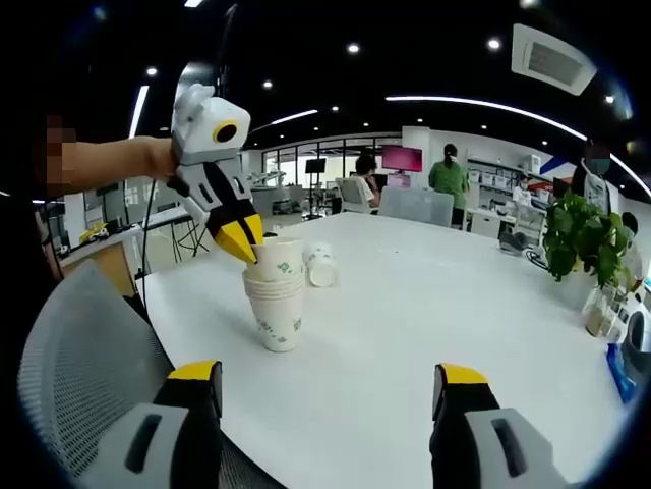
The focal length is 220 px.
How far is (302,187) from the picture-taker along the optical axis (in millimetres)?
5238

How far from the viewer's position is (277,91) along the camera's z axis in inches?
116.37

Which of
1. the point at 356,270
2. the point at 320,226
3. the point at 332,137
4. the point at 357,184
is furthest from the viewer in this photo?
the point at 332,137

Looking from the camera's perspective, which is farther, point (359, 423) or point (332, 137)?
point (332, 137)

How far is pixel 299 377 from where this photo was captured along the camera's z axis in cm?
22.2

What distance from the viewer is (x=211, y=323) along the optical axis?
305 millimetres

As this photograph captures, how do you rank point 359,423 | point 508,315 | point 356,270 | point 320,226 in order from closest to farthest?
point 359,423
point 508,315
point 356,270
point 320,226

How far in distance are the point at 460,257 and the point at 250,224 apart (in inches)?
25.37

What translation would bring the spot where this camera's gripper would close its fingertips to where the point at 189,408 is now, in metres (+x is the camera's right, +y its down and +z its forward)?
(-0.063, 0.000, -0.073)

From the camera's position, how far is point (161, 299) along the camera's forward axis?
357mm

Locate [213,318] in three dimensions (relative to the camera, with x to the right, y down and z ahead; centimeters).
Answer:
(-19.2, 9.4, 31.8)

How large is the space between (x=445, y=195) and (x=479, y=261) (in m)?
0.594

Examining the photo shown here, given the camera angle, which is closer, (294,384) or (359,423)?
(359,423)

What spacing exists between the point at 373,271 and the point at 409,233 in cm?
45.7

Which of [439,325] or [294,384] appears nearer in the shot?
[294,384]

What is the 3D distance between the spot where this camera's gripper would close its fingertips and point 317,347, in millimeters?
156

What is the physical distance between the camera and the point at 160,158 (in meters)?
0.175

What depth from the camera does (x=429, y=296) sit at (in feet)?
1.266

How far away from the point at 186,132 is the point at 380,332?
13.79 inches

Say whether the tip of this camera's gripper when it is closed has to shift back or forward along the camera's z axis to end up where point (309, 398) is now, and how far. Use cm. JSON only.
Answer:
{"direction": "forward", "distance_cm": 6.6}

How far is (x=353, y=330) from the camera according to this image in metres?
0.304

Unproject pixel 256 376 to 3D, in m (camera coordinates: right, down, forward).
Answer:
(-0.082, 0.134, 0.218)

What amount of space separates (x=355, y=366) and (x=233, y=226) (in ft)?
0.689

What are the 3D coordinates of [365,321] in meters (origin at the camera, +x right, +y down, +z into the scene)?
(0.061, 0.092, 0.324)

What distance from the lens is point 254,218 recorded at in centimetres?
21.8

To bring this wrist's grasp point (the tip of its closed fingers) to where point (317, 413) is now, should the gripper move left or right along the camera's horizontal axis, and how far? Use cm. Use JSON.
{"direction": "left", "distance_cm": 2.0}

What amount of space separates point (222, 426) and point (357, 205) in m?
2.281
